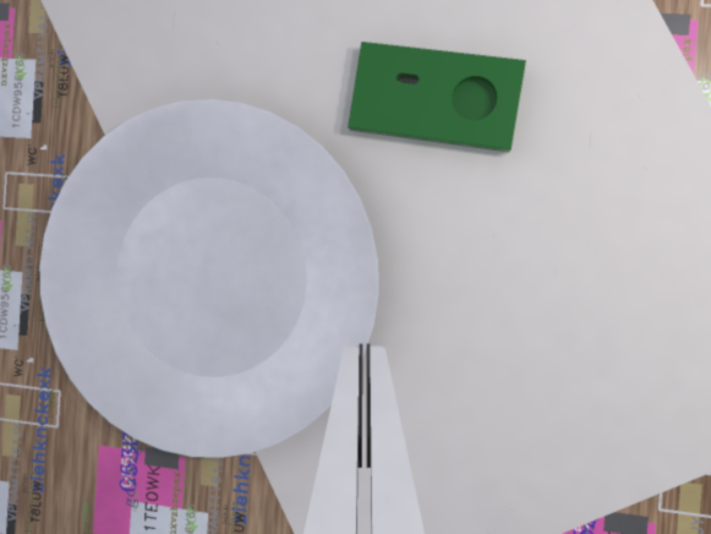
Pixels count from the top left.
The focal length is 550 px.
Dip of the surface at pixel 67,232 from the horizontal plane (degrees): 13
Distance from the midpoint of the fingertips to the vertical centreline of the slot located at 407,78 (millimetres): 134
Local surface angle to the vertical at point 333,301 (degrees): 77
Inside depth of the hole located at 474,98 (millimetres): 8
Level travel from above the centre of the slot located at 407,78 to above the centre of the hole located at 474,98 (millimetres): 46
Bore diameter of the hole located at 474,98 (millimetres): 29
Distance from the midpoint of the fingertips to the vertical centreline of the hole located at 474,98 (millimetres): 124
